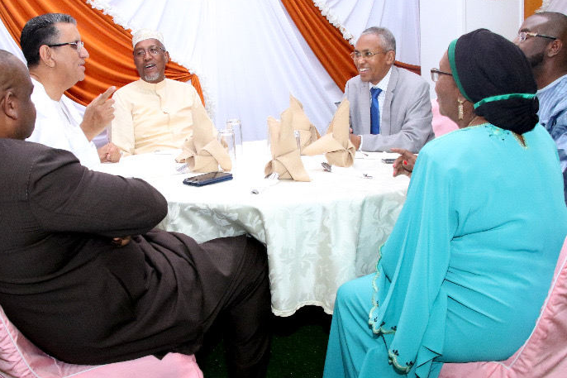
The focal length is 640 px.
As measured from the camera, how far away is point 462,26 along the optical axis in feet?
16.9

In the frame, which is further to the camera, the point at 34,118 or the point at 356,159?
the point at 356,159

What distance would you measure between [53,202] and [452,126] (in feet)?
6.99

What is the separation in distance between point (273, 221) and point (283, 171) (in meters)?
0.33

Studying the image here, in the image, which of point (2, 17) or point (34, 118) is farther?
point (2, 17)

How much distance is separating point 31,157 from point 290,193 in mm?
856

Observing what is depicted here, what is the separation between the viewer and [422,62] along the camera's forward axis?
5.55 m

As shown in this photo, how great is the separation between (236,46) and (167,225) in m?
3.00

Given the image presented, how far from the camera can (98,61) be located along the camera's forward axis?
427cm

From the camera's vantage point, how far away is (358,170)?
238 cm

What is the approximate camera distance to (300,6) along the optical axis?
501 cm

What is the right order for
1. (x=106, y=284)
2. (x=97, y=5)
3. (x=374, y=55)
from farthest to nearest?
(x=97, y=5)
(x=374, y=55)
(x=106, y=284)

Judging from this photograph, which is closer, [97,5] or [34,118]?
[34,118]

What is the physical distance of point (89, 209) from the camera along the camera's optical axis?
1.44 metres

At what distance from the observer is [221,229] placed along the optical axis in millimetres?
2082

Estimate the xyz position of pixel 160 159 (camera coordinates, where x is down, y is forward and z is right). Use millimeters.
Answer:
(-131, 2811, -539)

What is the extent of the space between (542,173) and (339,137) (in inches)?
38.3

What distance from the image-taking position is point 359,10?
17.3 ft

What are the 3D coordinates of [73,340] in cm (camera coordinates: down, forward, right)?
(37, 157, -52)

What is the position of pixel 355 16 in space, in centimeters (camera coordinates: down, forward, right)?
(-140, 527, 59)

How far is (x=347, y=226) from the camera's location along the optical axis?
1995 mm

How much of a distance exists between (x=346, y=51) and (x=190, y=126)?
6.07 ft

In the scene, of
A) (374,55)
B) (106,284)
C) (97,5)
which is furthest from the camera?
(97,5)
